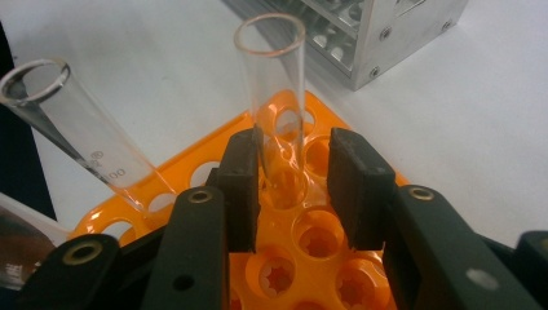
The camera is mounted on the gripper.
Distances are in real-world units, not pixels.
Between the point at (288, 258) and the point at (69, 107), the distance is 0.079 m.
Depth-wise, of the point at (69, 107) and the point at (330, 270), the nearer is the point at (69, 107).
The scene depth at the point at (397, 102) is 0.183 m.
